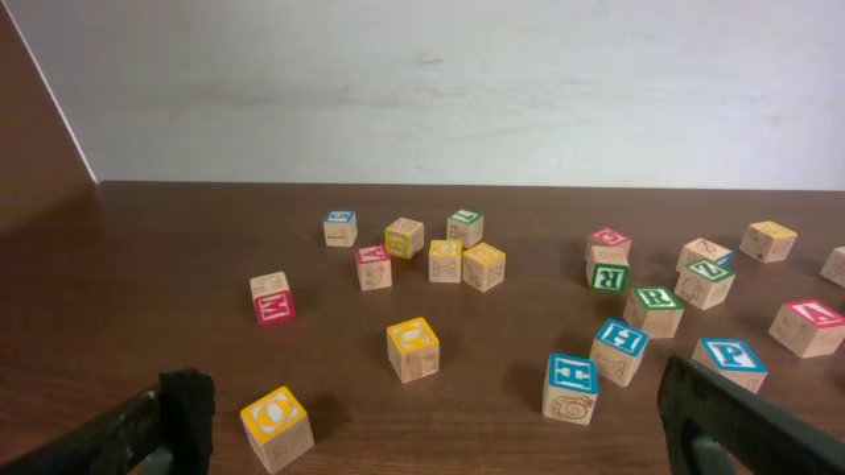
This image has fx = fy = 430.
Along the approach direction, how far must the gripper still advance to reach the red-lettered cube seen at (271, 290)? I need it in centimetres. Leave out the unit.
23.4
left shift needed to align gripper with the red-lettered cube seen at (271, 290)? (yes/no)
Yes.
